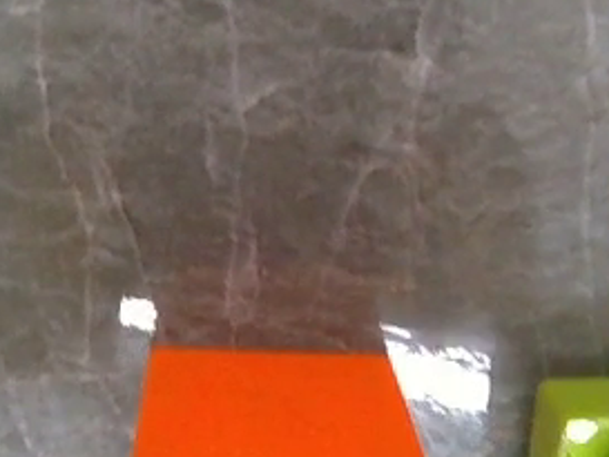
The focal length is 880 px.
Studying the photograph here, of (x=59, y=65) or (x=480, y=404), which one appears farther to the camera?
(x=480, y=404)

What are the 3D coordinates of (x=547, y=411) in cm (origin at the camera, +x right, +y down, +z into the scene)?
(3.1, 2.3, 11.1)

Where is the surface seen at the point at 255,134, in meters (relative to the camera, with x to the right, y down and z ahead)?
(-0.006, -0.011, 0.104)

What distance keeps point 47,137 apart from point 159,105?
14 millimetres

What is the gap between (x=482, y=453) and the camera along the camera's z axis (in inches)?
4.82

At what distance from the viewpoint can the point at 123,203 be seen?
106 mm

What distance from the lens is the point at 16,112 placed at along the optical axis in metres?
0.101

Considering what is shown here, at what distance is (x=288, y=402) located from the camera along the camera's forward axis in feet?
0.341

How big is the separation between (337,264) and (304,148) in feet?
0.052

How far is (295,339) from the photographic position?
11.4cm

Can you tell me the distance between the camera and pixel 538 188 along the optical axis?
0.109 meters

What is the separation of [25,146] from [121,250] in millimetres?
17

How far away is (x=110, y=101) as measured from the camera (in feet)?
0.333

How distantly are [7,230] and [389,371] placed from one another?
50 millimetres

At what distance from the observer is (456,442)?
12.1 cm

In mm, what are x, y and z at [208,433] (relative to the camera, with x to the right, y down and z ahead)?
(-11, 23, 97)

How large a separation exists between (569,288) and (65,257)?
0.064 meters

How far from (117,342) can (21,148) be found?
27mm

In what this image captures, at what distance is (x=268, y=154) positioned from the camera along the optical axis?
0.345 feet
